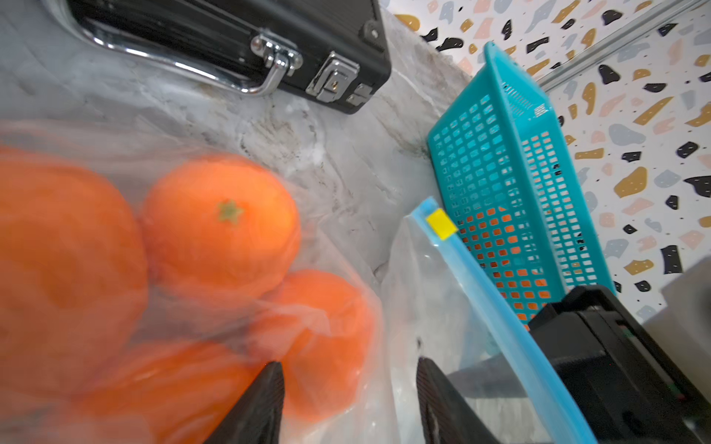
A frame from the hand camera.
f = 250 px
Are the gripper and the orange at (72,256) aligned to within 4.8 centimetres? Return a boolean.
false
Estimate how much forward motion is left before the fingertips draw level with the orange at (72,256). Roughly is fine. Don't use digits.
one centimetre
